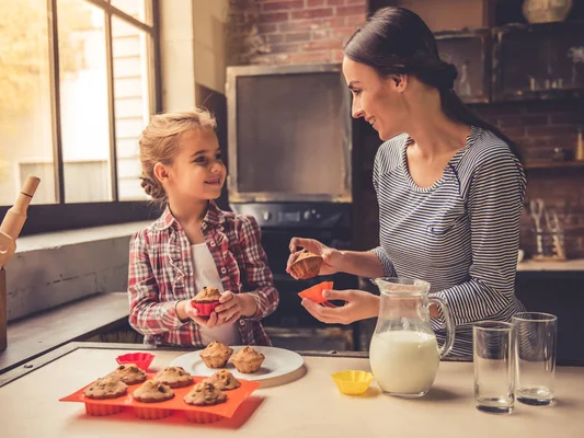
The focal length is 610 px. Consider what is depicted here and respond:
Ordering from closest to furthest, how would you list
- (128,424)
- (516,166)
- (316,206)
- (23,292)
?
(128,424), (516,166), (23,292), (316,206)

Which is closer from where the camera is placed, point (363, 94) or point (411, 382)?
point (411, 382)

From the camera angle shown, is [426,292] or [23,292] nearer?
[426,292]

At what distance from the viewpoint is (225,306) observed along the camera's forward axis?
4.52 ft

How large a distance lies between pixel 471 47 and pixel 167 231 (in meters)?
2.38

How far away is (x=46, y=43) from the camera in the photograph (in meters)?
2.53

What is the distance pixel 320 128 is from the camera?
318 cm

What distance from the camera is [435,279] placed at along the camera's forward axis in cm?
149

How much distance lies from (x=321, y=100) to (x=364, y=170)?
2.97 ft

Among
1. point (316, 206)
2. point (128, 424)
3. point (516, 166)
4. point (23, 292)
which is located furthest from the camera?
point (316, 206)

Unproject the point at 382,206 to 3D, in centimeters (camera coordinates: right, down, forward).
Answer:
(25, -3, 166)

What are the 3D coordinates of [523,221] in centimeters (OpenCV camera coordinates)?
(142, 2, 379)

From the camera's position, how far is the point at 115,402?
3.15ft

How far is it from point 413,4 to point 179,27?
1476mm

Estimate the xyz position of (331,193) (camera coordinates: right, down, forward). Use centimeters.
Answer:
(20, -13, 315)

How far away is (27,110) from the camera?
2.41m

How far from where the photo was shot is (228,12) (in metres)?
3.83

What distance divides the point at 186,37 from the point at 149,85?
1.13 feet

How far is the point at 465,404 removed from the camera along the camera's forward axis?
0.98 m

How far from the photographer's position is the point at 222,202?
377 centimetres

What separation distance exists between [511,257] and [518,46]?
7.99 ft

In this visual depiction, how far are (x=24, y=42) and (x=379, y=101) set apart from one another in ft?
5.32

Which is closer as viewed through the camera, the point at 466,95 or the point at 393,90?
the point at 393,90
